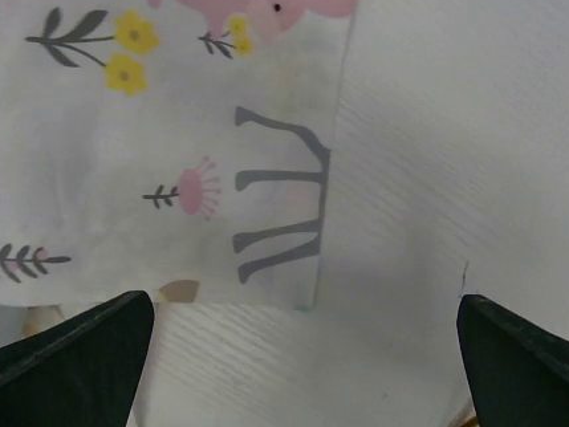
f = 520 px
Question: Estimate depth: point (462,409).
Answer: 8.6 in

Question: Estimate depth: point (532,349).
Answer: 3.7 in

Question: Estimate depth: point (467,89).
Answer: 8.2 in

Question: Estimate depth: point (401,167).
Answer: 8.4 in

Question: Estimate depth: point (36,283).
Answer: 8.2 in

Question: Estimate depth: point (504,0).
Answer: 8.0 in

